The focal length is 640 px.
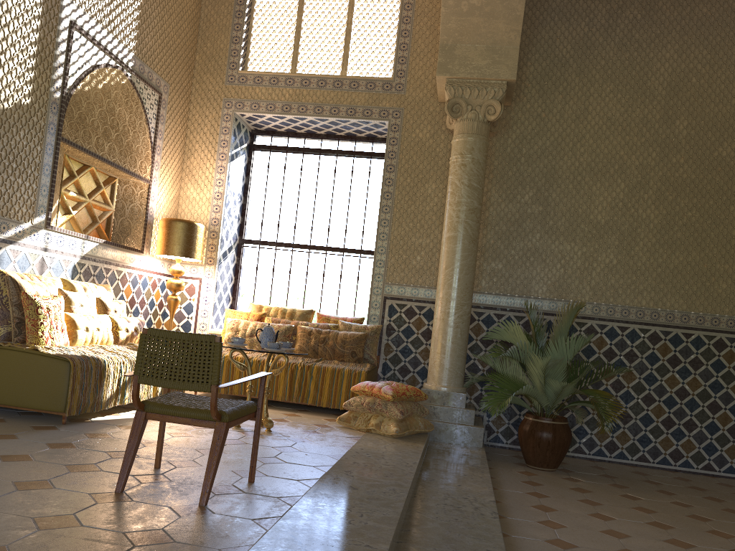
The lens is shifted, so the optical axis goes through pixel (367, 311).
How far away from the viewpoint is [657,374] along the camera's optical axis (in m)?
10.2

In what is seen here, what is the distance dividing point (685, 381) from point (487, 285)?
11.4 ft

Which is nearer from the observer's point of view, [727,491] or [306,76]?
[727,491]

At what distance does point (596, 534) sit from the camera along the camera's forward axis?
20.1ft

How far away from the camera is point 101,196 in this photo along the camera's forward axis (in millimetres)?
9655

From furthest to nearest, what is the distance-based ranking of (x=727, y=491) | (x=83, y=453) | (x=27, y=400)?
(x=727, y=491) > (x=27, y=400) > (x=83, y=453)

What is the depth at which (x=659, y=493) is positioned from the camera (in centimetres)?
835

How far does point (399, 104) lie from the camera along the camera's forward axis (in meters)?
11.0

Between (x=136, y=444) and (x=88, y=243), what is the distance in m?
5.13

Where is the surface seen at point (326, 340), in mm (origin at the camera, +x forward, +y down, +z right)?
(10210, 473, -652)

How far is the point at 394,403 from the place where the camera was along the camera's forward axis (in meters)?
8.37

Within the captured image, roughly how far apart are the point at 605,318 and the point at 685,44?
4648mm

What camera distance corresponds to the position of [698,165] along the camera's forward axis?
10229mm

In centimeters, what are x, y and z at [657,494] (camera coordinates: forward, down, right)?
(824, 238, 376)

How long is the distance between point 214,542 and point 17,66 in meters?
6.22

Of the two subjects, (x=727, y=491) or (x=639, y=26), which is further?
(x=639, y=26)

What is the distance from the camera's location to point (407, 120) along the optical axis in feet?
35.9

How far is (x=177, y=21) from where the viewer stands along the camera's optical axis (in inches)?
425

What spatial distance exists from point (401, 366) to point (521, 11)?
19.0ft

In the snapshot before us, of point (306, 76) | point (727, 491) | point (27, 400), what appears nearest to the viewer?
point (27, 400)

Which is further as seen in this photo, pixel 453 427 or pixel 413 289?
pixel 413 289

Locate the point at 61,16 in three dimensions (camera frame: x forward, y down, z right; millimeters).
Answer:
(7880, -3649, -3796)

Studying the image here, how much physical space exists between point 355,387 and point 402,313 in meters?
2.43
